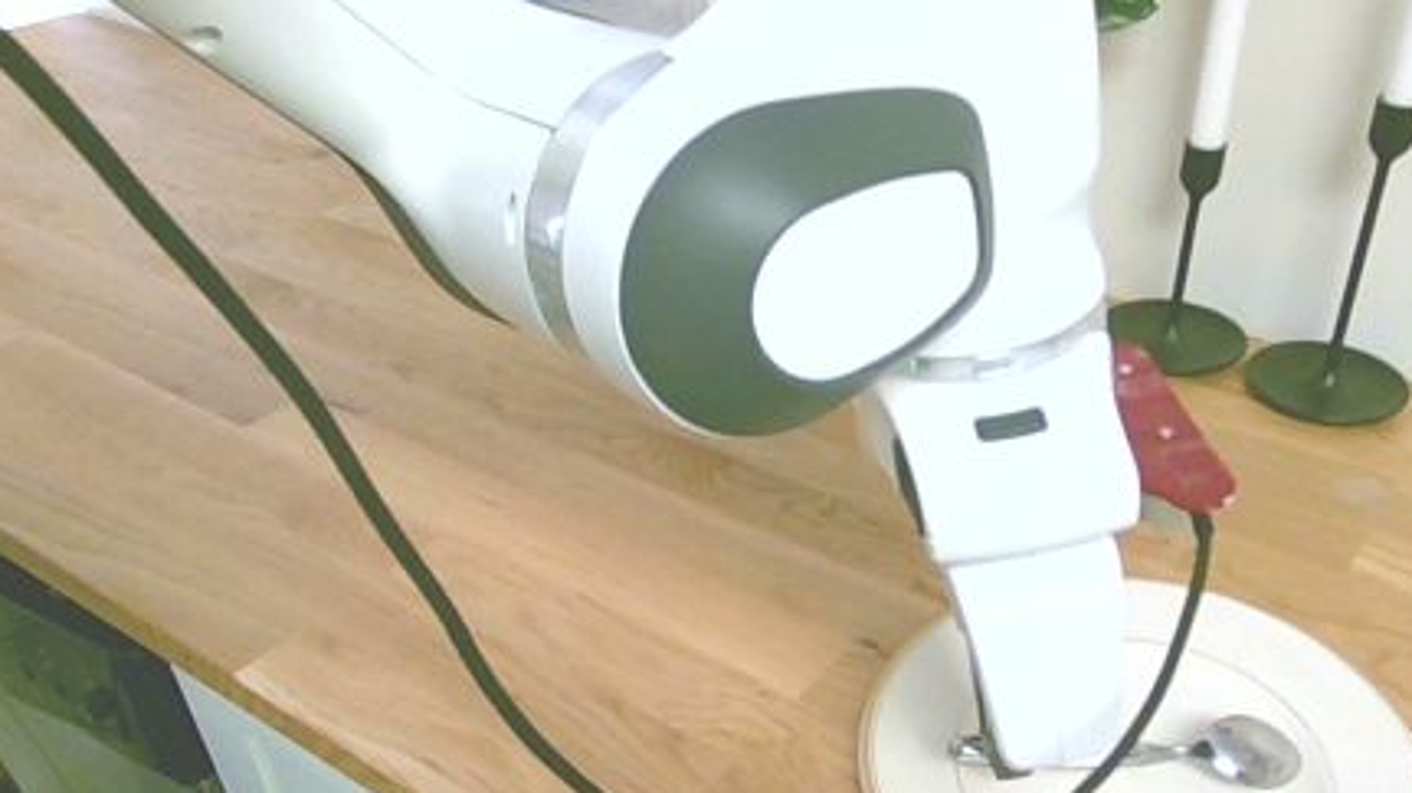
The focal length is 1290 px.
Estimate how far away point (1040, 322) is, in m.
0.384
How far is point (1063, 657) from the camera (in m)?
0.387
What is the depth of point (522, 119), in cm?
34.2
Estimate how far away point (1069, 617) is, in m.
0.382
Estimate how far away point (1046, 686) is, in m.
0.391
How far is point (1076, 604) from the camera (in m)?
0.381
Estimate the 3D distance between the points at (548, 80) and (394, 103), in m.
0.045
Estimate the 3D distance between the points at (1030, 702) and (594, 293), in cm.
17.9
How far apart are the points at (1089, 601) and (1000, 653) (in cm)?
3.0
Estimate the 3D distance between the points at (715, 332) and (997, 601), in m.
0.126
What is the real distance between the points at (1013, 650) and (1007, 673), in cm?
0.8
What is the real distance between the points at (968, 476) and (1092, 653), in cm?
6.6
